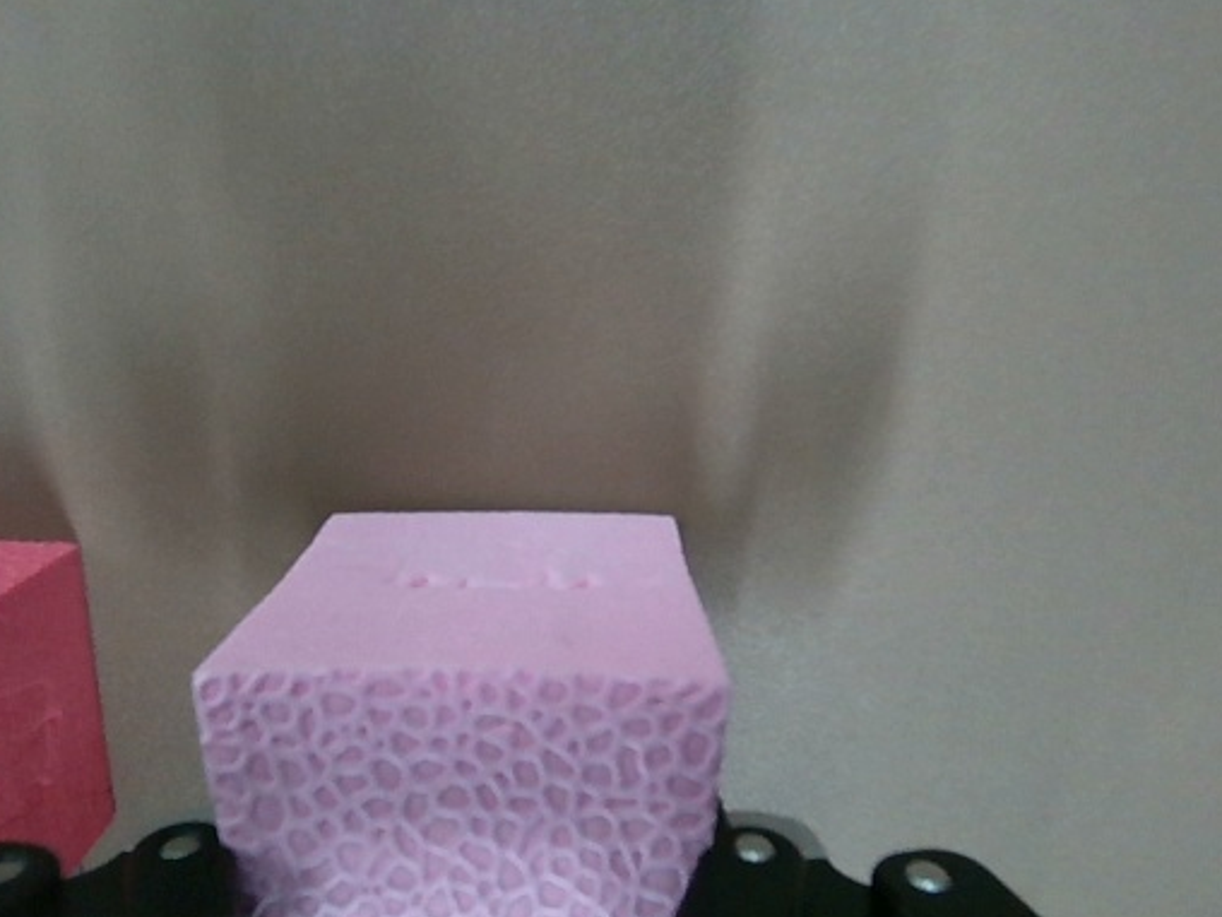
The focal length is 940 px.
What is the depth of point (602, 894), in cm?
10.9
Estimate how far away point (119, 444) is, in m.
0.169
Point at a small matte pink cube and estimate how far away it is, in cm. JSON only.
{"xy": [465, 716], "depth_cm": 10.4}
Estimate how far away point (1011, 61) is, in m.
0.141
